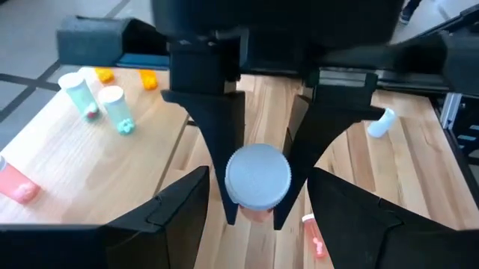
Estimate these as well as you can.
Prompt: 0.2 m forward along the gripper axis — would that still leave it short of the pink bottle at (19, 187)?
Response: No.

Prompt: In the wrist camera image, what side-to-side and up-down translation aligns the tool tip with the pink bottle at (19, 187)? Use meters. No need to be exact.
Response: Left: 0.23 m, down: 0.08 m.

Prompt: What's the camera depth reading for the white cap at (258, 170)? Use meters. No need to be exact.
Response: 0.09 m.

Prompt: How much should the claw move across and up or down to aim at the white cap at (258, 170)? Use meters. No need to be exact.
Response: Left: 0.00 m, up: 0.01 m.

